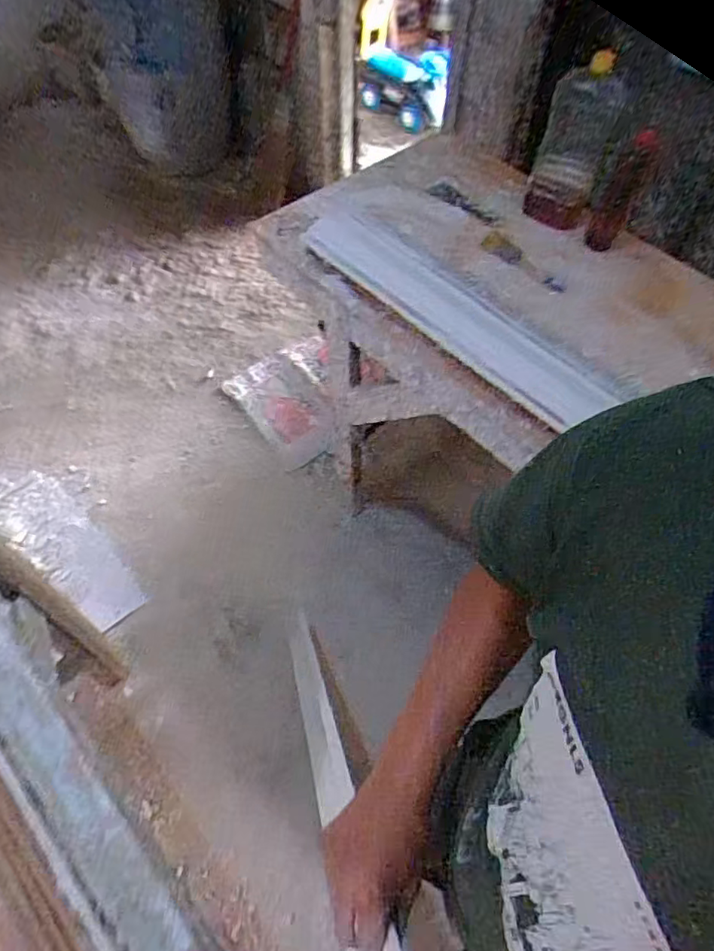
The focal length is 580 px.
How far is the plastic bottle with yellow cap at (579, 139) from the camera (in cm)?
108.7
